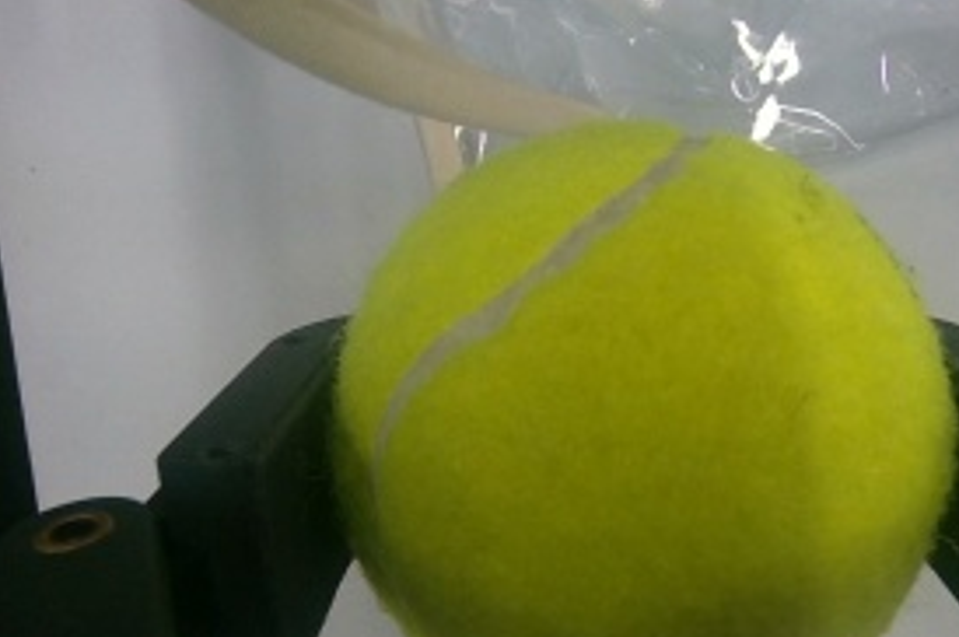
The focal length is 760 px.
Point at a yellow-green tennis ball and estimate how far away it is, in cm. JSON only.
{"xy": [645, 432], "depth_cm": 6.9}
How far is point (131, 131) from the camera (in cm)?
25.0
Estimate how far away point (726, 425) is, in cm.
6.9
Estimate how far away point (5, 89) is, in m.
0.256
